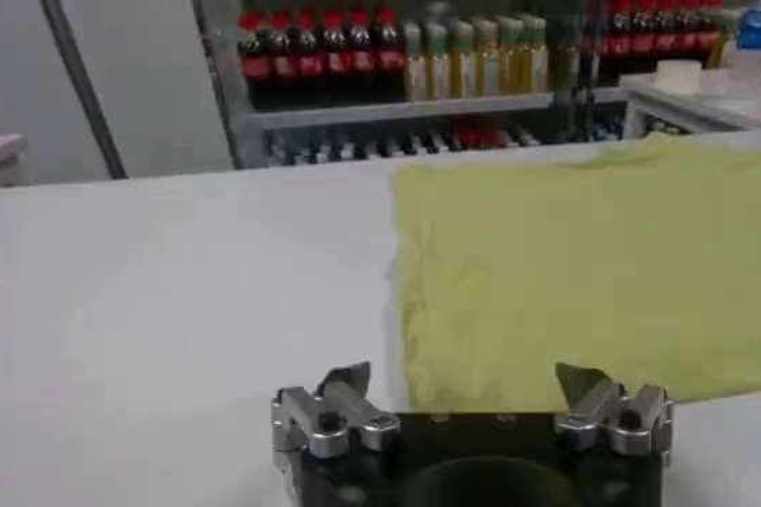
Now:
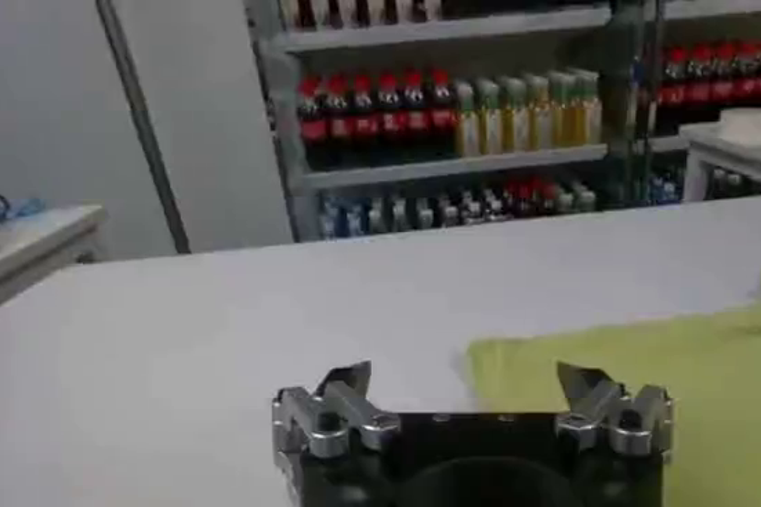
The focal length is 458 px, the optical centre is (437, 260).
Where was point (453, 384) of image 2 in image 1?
[353, 286]
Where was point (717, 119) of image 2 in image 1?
[654, 70]
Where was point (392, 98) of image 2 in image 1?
[338, 37]
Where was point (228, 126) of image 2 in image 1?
[168, 62]
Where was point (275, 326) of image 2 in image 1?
[194, 242]
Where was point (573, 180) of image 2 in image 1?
[520, 128]
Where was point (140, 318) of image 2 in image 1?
[58, 236]
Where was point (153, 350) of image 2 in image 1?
[70, 262]
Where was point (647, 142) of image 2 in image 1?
[589, 93]
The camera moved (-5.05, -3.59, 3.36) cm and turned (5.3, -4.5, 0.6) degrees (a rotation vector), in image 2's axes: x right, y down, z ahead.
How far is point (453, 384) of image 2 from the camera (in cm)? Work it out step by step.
In image 1: (353, 286)
Lens distortion: small
With the camera's turn undone = (353, 286) rotated by (-5.3, 4.5, -0.6) degrees = (390, 329)
Parallax in x = 390 − 453 = -63 px
Pixels from centre = 390 − 437 = -47 px
Depth = (focal length × move right − pixels from centre × move ahead) ÷ parallax = (458 × (-5.05) − (-47) × 3.36) ÷ (-63) = (-2312.9 − (-157.92)) ÷ (-63) = -2154.98 ÷ (-63) = 34.2 cm
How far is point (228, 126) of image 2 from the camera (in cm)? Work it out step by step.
In image 1: (168, 62)
Lens distortion: small
With the camera's turn undone = (168, 62) rotated by (-5.3, 4.5, -0.6) degrees = (221, 120)
Parallax in x = 221 − 228 = -7 px, too small to triangulate
Depth by eye ≈ 176.8 cm
